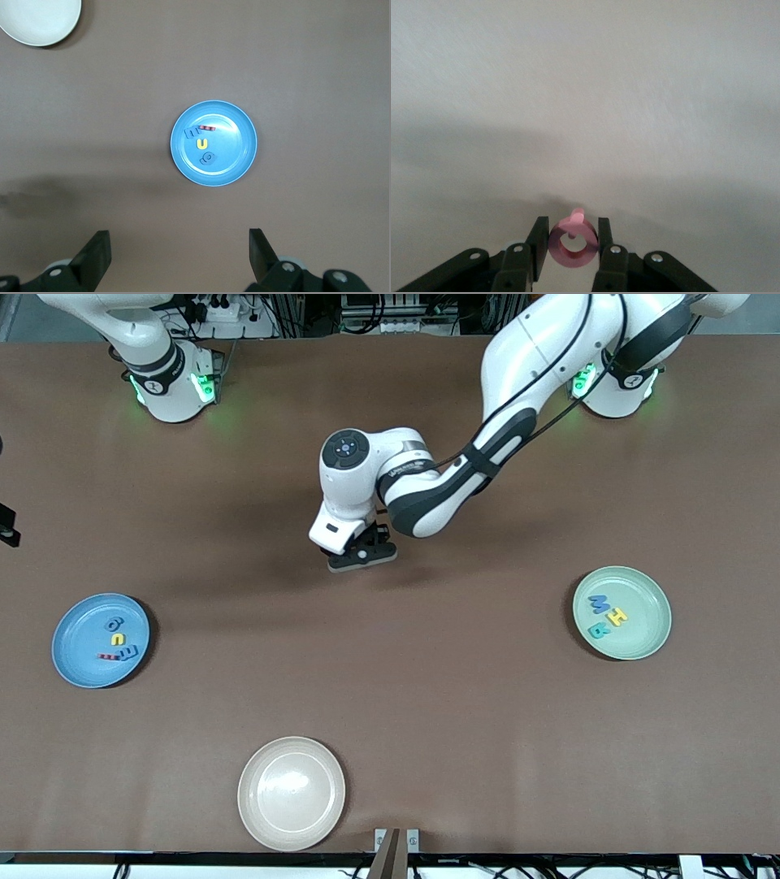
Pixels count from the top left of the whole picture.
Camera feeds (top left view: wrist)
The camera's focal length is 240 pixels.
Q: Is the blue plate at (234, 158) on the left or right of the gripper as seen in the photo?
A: right
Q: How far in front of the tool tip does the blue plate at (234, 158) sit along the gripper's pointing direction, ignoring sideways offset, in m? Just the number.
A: 0.392
